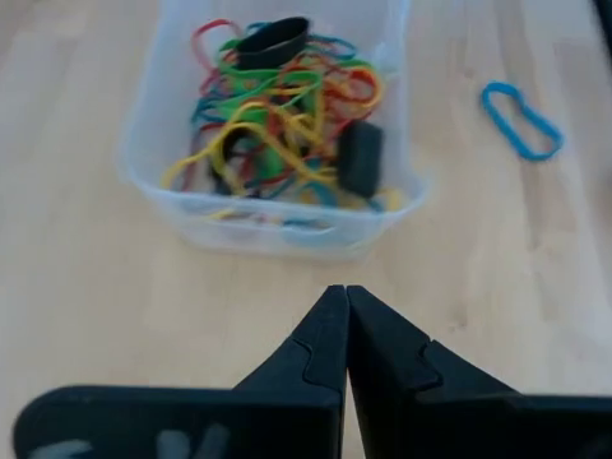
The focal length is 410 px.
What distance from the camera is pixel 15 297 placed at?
224mm

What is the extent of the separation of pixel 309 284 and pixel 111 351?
11.4cm

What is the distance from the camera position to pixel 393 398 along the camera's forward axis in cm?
6.5

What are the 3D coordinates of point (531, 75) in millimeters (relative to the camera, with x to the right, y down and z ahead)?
(180, -123, 333)

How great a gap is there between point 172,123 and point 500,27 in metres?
0.284

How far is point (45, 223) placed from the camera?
0.243 m

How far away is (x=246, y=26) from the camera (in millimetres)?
325

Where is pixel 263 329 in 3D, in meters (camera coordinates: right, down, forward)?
(-0.024, 0.056, 0.230)

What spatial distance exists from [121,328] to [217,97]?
158 millimetres

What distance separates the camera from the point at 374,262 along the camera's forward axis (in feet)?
0.828

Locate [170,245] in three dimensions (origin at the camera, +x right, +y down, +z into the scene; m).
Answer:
(-0.082, 0.010, 0.245)

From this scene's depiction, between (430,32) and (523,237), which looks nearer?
(523,237)

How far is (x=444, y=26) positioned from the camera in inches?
13.69

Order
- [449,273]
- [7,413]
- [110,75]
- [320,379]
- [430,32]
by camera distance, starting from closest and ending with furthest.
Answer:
[320,379]
[7,413]
[449,273]
[110,75]
[430,32]

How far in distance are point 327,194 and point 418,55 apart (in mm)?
160

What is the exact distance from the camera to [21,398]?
0.203m

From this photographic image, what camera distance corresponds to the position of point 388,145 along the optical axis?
0.951 feet

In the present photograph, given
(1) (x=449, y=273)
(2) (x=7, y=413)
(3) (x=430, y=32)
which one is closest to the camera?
(2) (x=7, y=413)

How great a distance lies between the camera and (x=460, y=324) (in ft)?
0.795

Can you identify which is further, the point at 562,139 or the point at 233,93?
the point at 562,139

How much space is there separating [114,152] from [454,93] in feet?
0.820

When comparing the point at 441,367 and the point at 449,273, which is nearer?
the point at 441,367

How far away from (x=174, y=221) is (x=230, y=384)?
93 millimetres
